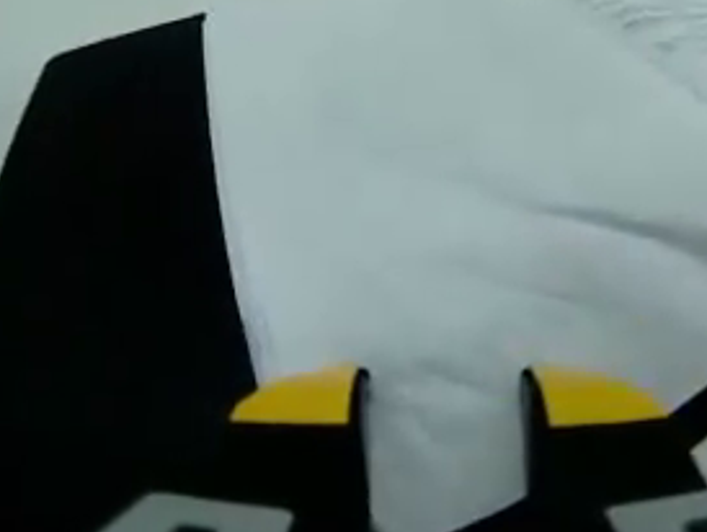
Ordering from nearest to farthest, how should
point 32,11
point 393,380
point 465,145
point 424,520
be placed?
1. point 424,520
2. point 393,380
3. point 465,145
4. point 32,11

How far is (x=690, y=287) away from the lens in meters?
0.130

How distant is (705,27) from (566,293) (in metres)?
0.194

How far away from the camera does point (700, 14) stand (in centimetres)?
22.8

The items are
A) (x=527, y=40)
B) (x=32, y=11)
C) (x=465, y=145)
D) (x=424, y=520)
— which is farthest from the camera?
(x=32, y=11)

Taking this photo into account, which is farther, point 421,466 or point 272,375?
point 272,375

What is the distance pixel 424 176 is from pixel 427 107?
1.63 inches

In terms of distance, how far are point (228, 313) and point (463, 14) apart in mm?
196

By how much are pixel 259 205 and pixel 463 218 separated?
0.069 meters

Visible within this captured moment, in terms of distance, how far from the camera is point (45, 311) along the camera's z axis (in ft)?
0.535

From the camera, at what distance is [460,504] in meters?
0.111

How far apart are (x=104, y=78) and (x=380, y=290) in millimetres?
211

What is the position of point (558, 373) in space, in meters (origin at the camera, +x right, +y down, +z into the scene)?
(0.044, 0.025, 0.113)

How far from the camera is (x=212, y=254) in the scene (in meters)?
0.173

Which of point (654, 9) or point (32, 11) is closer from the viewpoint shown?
point (654, 9)

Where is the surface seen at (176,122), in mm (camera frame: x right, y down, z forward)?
(-80, -59, 227)

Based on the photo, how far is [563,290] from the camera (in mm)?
140

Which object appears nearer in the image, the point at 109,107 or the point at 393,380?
the point at 393,380

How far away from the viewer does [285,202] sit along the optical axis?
182 millimetres

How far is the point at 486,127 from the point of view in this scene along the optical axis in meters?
0.191

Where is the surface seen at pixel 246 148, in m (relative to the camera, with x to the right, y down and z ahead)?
(-0.042, -0.044, 0.205)

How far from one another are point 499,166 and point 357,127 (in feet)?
0.192

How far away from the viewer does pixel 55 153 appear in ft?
0.733
